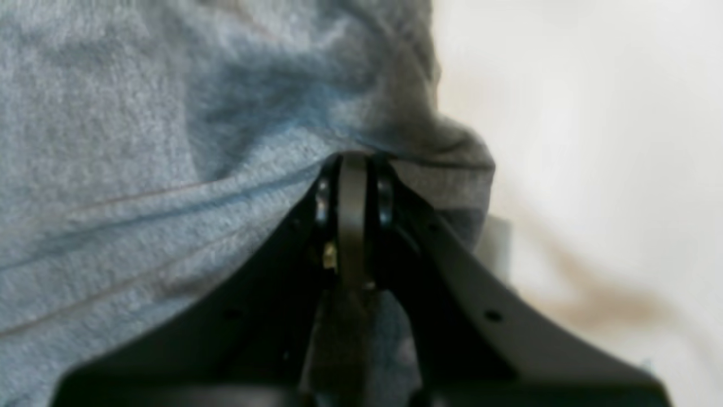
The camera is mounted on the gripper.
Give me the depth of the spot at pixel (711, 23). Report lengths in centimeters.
9.5 centimeters
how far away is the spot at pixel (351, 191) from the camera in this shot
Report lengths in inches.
3.5 inches
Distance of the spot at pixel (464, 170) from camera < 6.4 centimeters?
No
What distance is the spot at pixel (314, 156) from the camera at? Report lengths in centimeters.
11.6 centimeters
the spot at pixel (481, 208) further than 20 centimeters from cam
No
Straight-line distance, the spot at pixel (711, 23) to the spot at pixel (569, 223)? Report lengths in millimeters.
75 millimeters
